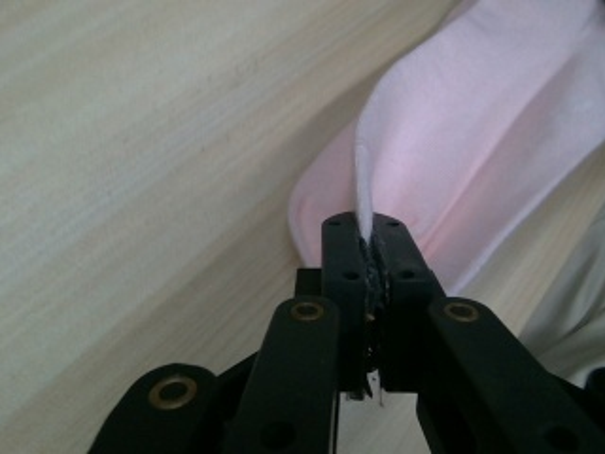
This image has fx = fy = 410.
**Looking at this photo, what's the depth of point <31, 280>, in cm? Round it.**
About 13 cm.

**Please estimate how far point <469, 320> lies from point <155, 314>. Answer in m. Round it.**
About 0.10 m.

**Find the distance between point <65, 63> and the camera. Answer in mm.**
About 144 mm.

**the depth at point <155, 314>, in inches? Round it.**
About 5 in.

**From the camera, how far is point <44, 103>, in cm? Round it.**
About 14 cm.

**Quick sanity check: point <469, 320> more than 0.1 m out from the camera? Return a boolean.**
False

